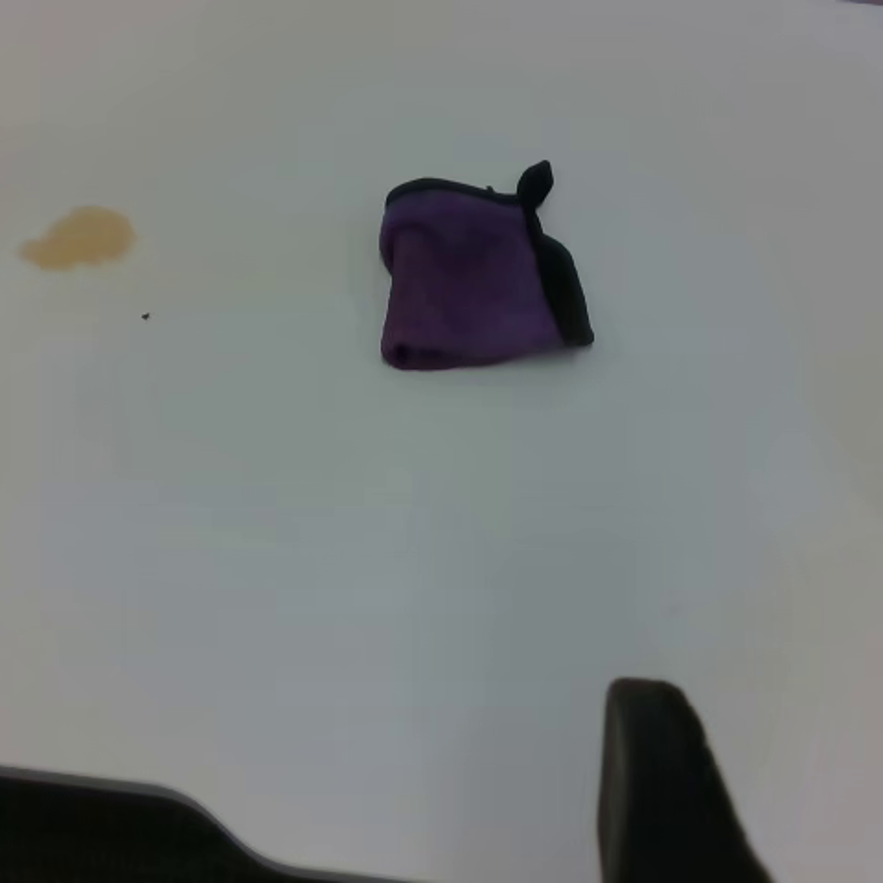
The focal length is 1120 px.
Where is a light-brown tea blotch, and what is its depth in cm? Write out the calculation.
Position in the image: (78, 238)
Edges: (21, 247), (132, 229)
Size in the image = sqrt((132 - 21)^2 + (247 - 229)^2) = 112 px
Actual size: about 6.1 cm
Distance = focal length * actual size / size in the image = 1120 * 6.1 / 112 = 61.0 cm
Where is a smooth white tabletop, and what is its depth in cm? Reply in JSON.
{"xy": [359, 589], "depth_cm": 51.9}
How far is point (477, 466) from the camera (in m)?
0.555
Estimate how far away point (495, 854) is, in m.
0.458
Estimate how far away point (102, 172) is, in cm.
65.7
